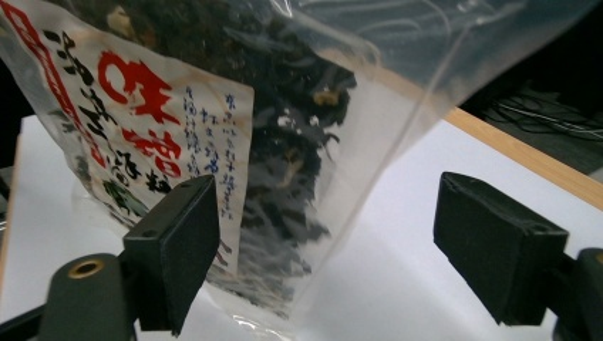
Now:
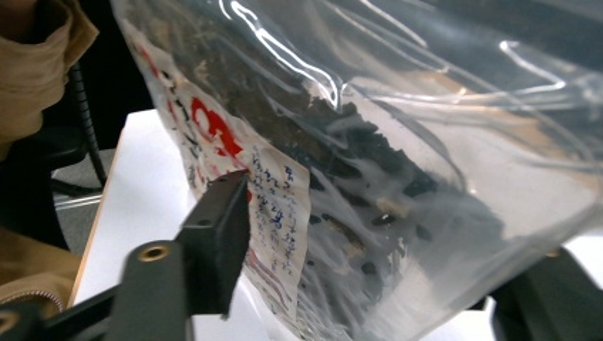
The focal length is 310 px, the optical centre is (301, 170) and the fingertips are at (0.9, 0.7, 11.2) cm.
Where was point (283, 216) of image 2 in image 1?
[218, 158]
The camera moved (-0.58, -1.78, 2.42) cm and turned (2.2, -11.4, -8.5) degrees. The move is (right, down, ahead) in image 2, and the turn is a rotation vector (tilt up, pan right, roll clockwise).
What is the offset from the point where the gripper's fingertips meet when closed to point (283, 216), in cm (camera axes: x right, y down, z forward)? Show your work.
In image 1: (218, 158)
Lens distortion: small
With the camera's turn undone = (218, 158) rotated by (-2.2, 11.4, 8.5) degrees = (283, 163)
Parallax in y = 163 − 216 = -53 px
Pixels from centre = 163 − 170 = -7 px
Depth = (focal length × move down − pixels from centre × move ahead) ÷ parallax = (310 × (-1.78) − (-7) × 2.42) ÷ (-53) = (-551.8 − (-16.94)) ÷ (-53) = -534.86 ÷ (-53) = 10.1 cm
Right of the camera = (x − centre x) × depth ÷ focal length = (283 − 301) × 10.1 ÷ 310 = -0.6 cm
Down from the camera = (y − centre y) × depth ÷ focal length = (216 − 170) × 10.1 ÷ 310 = 1.5 cm
From the fingertips = (right, down, depth) − fingertips = (-0.6, 1.5, 10.1) − (0.9, 0.7, 11.2) = (-1.5, 0.8, -1.1) cm
Between the fingers? yes
